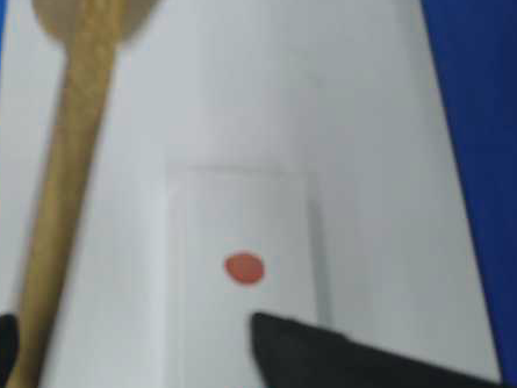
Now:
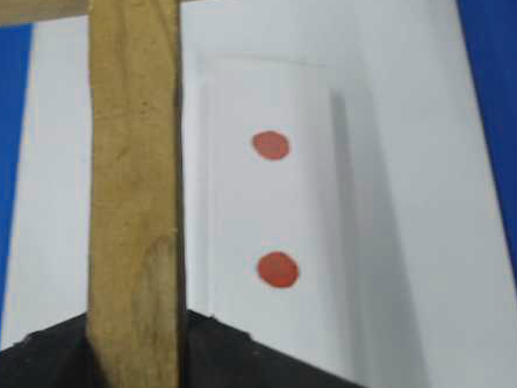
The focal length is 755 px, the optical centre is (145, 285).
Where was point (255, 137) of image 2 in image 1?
[227, 259]
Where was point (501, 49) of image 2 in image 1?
[490, 141]
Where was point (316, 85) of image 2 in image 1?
[293, 197]
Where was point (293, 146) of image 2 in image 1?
[268, 269]
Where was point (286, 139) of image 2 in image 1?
[260, 261]
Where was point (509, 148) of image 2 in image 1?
[500, 253]
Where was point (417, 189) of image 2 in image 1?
[403, 305]
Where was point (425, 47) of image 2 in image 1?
[410, 141]
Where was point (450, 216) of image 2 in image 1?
[438, 335]
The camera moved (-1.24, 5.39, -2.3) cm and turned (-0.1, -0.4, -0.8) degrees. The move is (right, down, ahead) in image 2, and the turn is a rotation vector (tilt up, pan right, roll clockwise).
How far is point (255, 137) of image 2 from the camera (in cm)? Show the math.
Match in image 1: (227, 259)
Lens distortion: small
With the camera's turn undone = (227, 259) rotated by (0.1, 0.4, 0.8) degrees = (233, 259)
Disparity in y = 259 - 137 = 122 px
Pixels from centre = 259 - 285 = -26 px
Depth = (focal length × move down - pixels from centre × move ahead) / disparity = (755 × 5.39 - (-26) × (-2.3)) / 122 = (4069.45 - 59.8) / 122 = 4009.65 / 122 = 32.9 cm
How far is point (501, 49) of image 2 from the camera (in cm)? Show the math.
Match in image 1: (490, 141)
Lens distortion: small
With the camera's turn undone = (490, 141) rotated by (0.1, 0.4, 0.8) degrees = (499, 144)
Disparity in y = 144 - 49 = 95 px
Pixels from centre = 144 - 285 = -141 px
Depth = (focal length × move down - pixels from centre × move ahead) / disparity = (755 × 5.39 - (-141) × (-2.3)) / 95 = (4069.45 - 324.3) / 95 = 3745.15 / 95 = 39.4 cm
